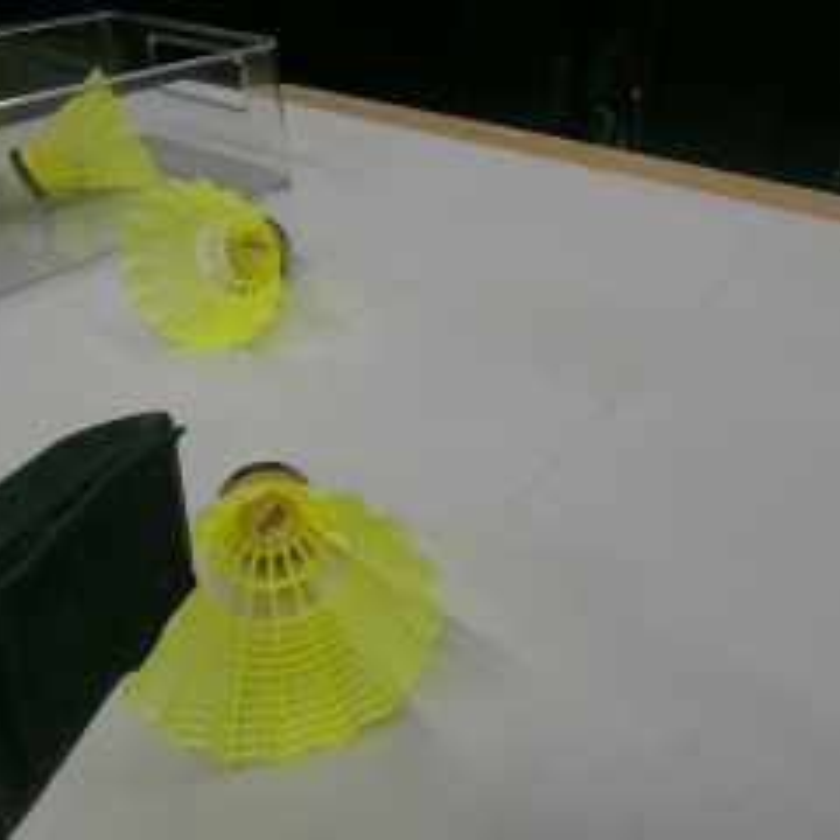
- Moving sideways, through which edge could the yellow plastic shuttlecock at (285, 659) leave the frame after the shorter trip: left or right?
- left
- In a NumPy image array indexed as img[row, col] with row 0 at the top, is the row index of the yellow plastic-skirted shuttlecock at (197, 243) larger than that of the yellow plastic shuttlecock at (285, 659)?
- no
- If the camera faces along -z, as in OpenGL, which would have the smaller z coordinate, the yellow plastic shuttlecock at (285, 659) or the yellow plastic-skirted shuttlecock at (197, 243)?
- the yellow plastic-skirted shuttlecock
